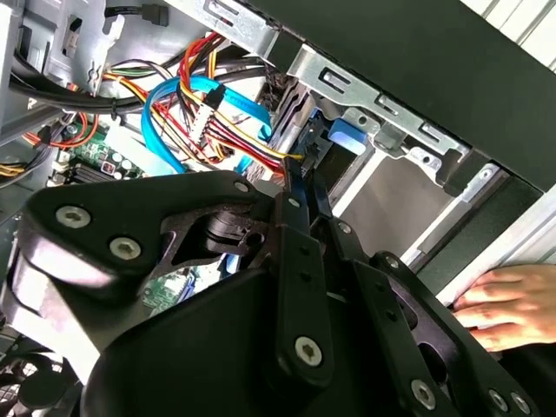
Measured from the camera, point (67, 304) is 2.6 in away.
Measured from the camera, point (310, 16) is 4.5 in away.
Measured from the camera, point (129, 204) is 3.2 in away.
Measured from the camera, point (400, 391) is 2.5 in away.
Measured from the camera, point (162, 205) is 3.4 in away.
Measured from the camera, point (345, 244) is 4.6 in away.
